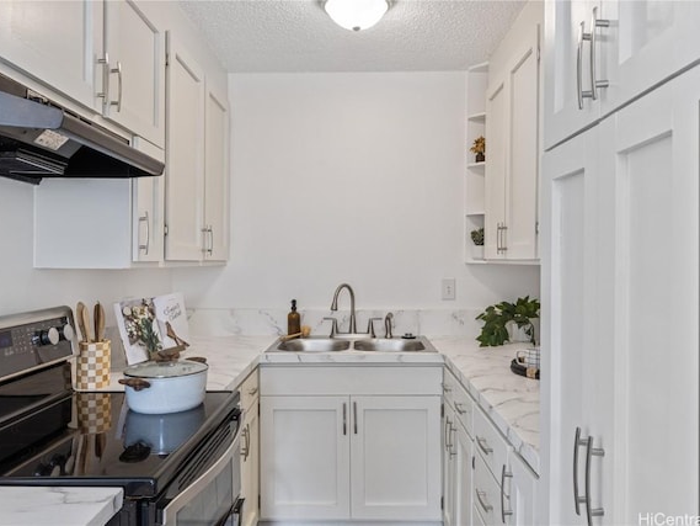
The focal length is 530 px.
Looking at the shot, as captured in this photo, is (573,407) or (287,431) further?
(287,431)

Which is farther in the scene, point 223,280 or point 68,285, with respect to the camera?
point 223,280

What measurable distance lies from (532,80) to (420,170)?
107 centimetres

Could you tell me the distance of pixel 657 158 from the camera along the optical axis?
0.69 metres

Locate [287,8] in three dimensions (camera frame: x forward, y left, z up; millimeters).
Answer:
(2242, 266, 1080)

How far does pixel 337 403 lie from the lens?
2.51 meters

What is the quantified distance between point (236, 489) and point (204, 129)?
5.34ft

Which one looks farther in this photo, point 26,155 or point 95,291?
point 95,291

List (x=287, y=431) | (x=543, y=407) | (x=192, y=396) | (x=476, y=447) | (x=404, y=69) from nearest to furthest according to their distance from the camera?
(x=543, y=407) < (x=192, y=396) < (x=476, y=447) < (x=287, y=431) < (x=404, y=69)

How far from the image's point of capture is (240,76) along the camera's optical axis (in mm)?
3054

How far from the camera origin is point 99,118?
57.0 inches

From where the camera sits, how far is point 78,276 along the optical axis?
1.94 m

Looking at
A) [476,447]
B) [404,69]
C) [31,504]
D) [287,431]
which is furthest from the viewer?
[404,69]

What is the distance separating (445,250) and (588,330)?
218 cm

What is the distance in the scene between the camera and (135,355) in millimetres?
1953

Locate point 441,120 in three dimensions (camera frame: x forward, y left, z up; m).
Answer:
(3.04, -0.52, 0.82)

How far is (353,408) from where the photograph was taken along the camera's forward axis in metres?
2.51

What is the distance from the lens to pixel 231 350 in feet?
8.46

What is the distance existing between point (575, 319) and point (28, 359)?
1.44 m

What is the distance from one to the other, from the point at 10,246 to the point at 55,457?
737 millimetres

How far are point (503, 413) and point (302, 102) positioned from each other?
220cm

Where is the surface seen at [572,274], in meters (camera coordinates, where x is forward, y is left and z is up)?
(0.97, -0.41, -0.02)

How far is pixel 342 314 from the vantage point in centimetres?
303
